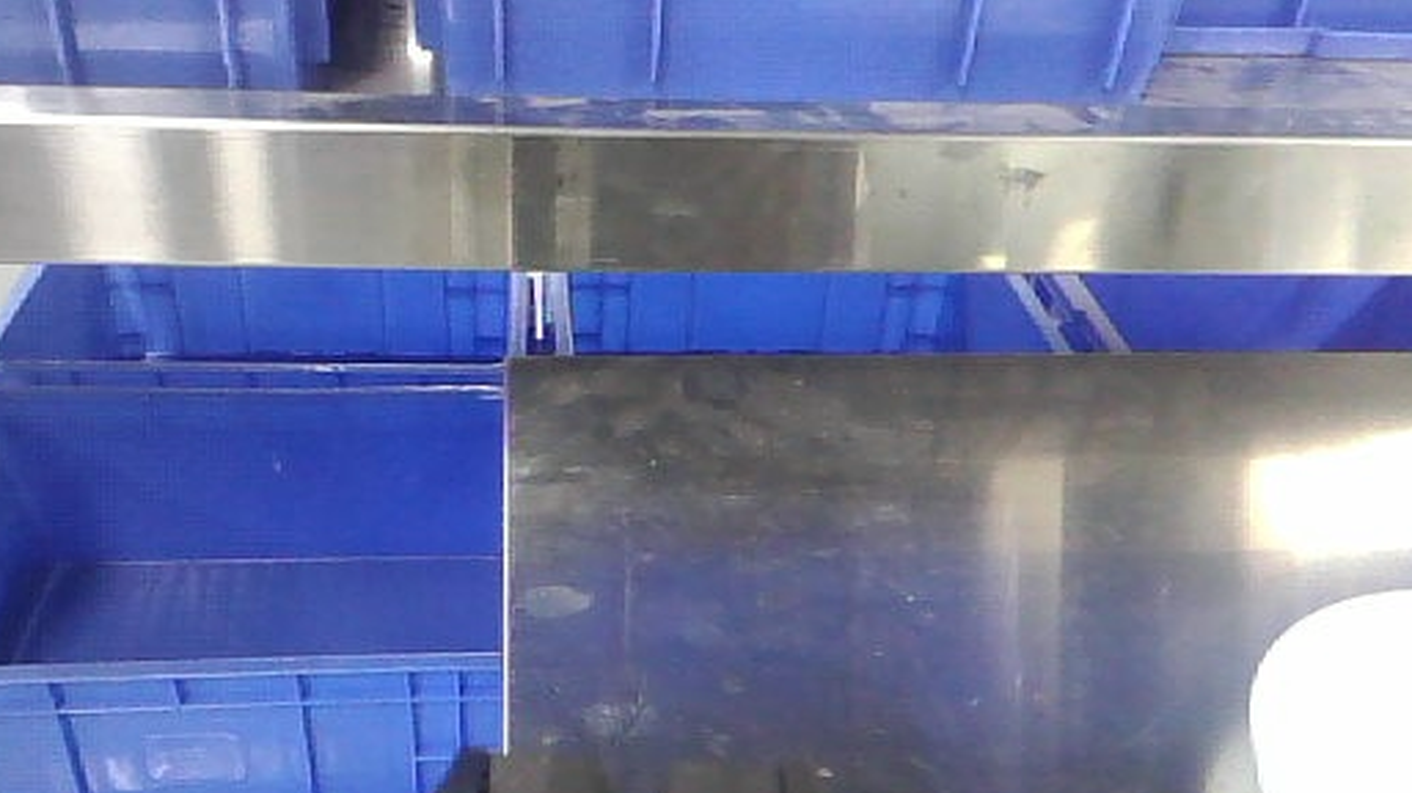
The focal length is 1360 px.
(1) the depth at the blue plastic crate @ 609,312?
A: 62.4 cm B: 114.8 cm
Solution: B
